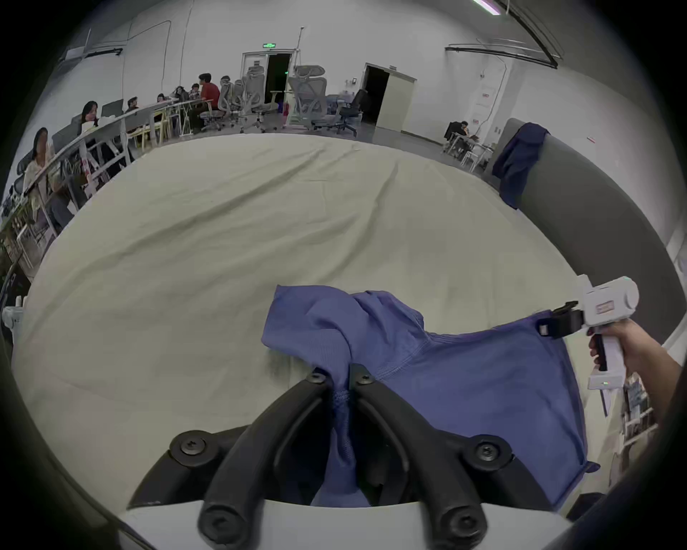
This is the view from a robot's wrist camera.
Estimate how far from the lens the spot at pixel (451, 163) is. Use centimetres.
411.0 cm
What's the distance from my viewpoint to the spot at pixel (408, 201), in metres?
0.460 m
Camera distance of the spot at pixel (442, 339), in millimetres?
183 mm
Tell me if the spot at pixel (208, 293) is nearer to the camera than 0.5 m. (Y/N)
Y
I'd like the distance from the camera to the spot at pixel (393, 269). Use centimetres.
28.9 cm
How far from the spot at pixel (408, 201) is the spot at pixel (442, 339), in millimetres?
376 mm
